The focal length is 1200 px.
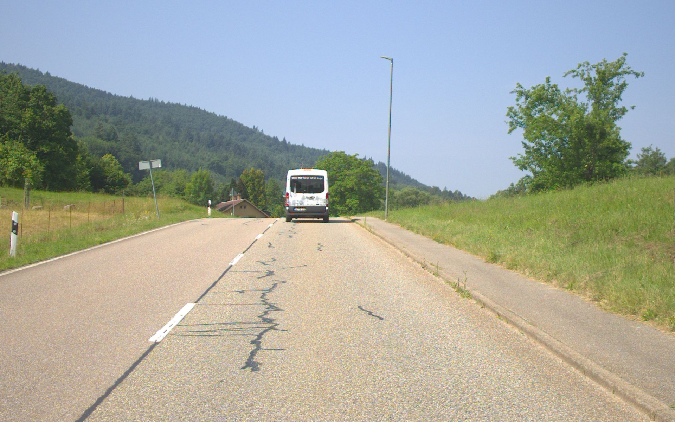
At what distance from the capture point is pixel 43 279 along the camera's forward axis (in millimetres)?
20243

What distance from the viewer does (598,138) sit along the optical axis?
53716mm

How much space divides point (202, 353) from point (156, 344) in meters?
0.79

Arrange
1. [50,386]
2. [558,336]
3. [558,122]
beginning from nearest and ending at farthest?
[50,386]
[558,336]
[558,122]

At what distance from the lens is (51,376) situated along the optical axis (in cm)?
1003

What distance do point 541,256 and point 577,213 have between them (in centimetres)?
504

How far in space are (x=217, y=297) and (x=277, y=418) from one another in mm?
9148

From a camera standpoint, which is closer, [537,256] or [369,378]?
[369,378]

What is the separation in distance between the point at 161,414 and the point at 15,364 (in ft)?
9.24

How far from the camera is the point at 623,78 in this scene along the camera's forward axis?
5373 centimetres

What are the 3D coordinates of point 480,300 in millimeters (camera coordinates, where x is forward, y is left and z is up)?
(16323, -1963, -1268)

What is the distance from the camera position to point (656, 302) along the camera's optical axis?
13.5 m

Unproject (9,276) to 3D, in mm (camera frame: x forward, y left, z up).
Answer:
(20811, 5633, -1195)

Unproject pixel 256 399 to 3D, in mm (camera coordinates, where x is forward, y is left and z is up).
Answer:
(9025, 588, -1436)

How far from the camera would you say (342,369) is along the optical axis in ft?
34.1

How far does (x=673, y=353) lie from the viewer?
10.9 metres

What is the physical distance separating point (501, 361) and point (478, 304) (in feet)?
17.3

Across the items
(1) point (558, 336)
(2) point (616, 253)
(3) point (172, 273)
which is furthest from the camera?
(3) point (172, 273)

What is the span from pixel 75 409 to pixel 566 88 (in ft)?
154

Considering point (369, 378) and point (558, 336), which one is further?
point (558, 336)

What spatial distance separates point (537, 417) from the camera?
324 inches

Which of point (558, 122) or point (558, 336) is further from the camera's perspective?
point (558, 122)

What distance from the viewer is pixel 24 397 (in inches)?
357
